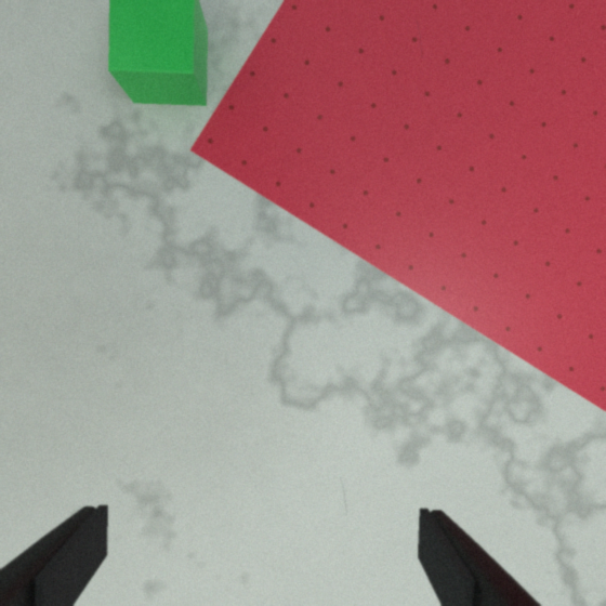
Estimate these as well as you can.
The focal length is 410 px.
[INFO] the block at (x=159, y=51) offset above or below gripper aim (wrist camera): up: 6.1 in
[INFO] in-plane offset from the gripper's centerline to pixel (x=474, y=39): right: 3.8 in and up: 7.2 in
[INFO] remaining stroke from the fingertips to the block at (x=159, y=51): 2.7 in
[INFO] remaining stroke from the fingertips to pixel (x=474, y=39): 3.9 in
